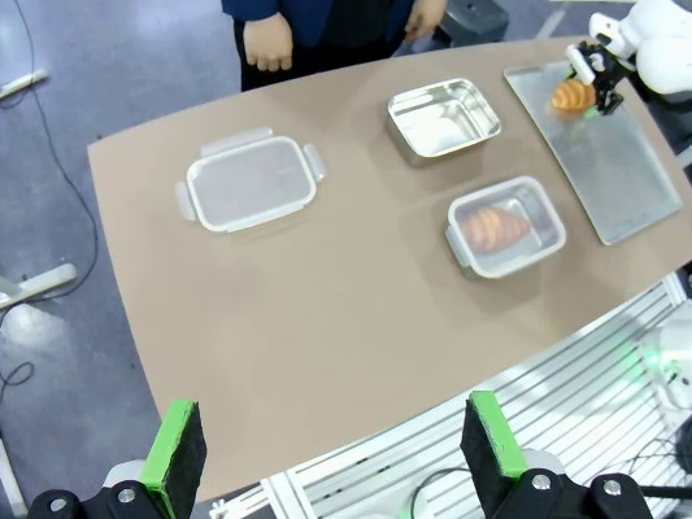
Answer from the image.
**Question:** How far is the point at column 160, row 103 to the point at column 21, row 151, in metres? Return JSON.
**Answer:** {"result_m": 0.629}

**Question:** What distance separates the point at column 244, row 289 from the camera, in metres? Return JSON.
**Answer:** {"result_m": 0.670}

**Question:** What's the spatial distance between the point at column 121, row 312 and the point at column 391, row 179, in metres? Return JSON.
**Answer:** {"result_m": 1.142}

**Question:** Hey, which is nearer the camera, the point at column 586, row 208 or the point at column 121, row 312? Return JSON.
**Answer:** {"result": "point at column 586, row 208"}

